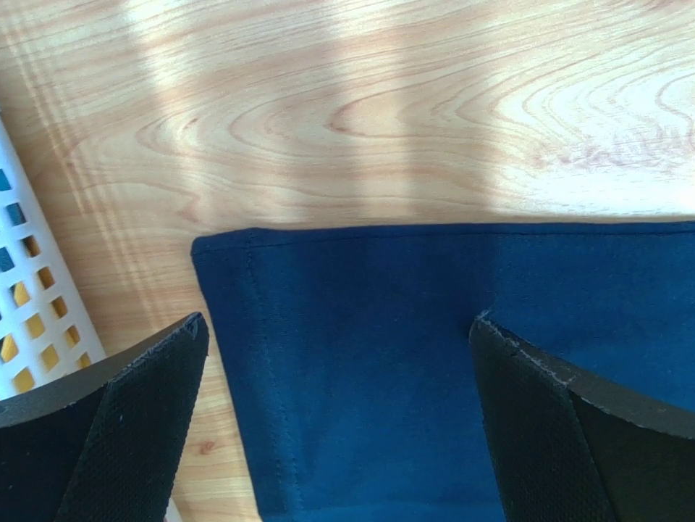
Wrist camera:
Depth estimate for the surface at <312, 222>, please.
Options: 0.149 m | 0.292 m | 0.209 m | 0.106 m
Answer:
0.149 m
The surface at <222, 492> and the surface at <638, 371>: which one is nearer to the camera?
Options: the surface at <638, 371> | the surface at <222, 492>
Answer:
the surface at <638, 371>
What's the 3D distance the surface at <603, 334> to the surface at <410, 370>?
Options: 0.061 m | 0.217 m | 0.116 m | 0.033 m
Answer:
0.061 m
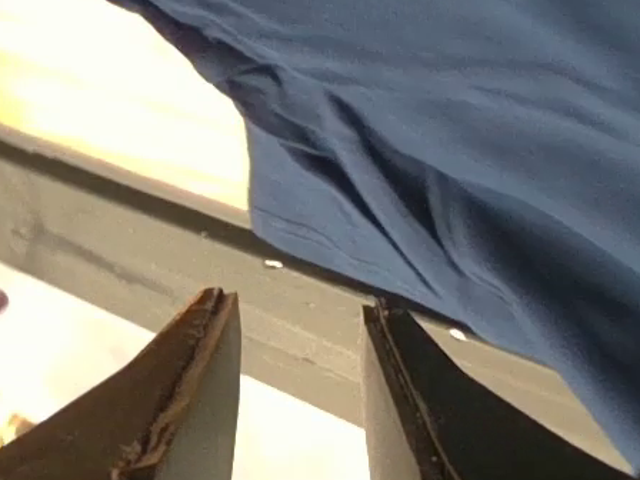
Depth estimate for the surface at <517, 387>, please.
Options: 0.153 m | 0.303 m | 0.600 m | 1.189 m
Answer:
0.303 m
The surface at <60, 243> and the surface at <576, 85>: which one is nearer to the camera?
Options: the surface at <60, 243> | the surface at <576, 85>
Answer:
the surface at <576, 85>
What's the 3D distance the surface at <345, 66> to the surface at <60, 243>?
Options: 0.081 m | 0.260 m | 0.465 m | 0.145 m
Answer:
0.260 m
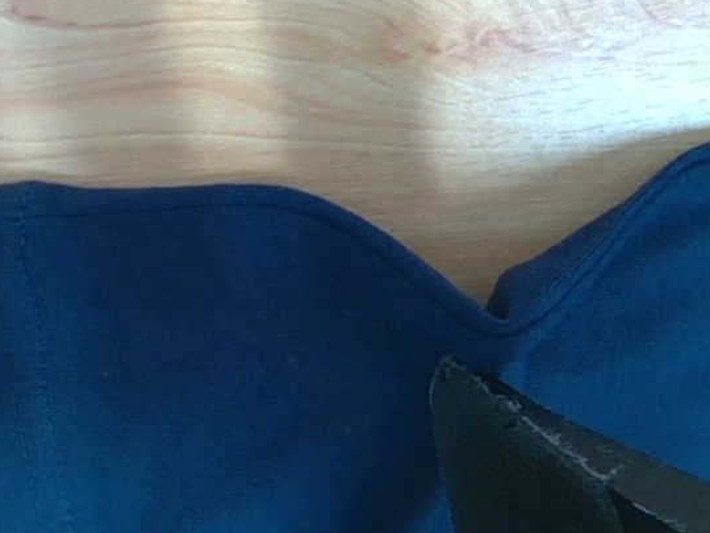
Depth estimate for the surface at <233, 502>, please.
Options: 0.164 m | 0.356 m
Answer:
0.164 m
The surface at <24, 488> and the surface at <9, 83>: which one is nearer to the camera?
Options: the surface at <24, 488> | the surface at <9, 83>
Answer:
the surface at <9, 83>
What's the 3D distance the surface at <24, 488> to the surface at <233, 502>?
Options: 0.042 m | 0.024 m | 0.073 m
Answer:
0.042 m
